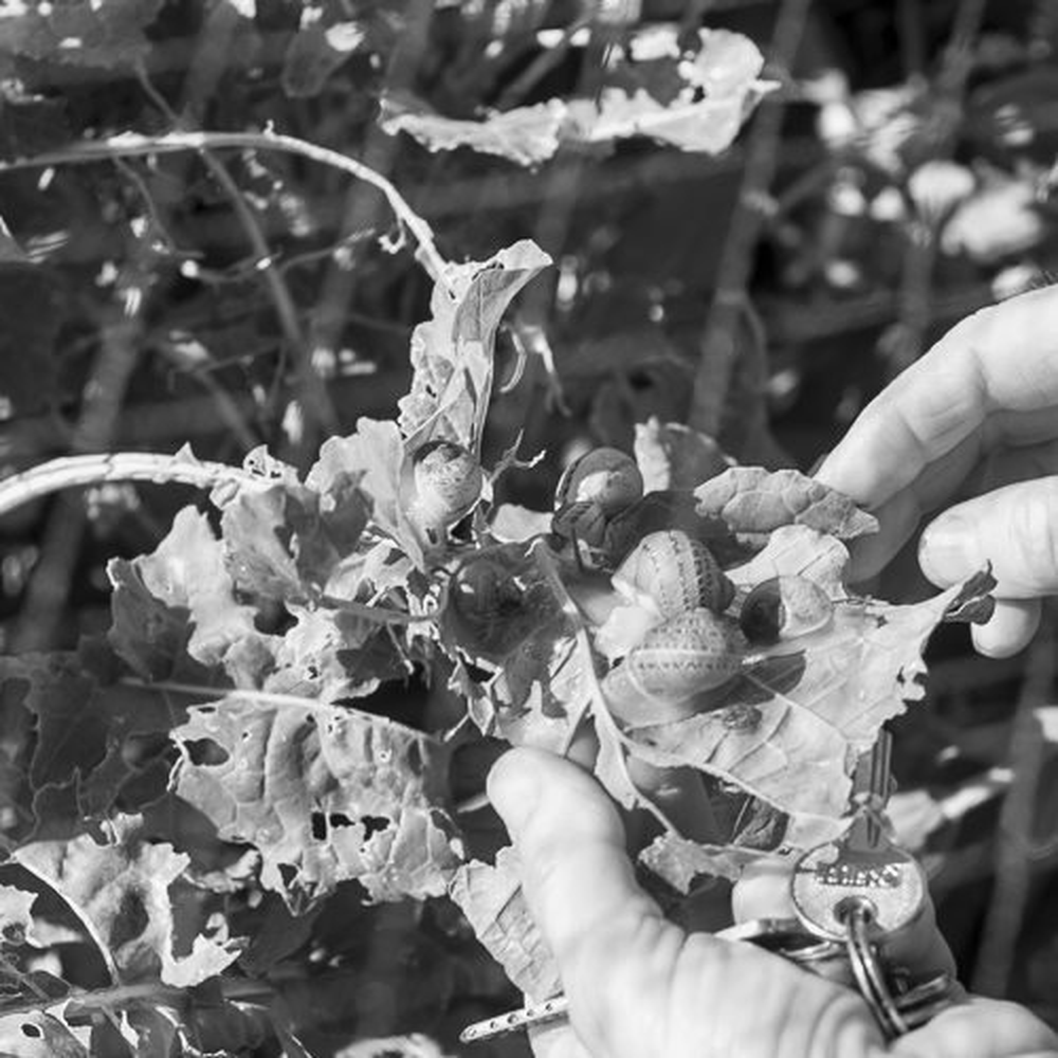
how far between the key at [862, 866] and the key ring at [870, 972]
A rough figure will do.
about 28 millimeters
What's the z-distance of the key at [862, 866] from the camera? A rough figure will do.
about 453 millimeters
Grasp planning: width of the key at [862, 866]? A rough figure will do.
about 25 millimeters
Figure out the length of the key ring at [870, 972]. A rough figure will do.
about 28 millimeters
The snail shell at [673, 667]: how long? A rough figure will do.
about 30 millimeters
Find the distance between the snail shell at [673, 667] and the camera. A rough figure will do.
about 446 millimeters
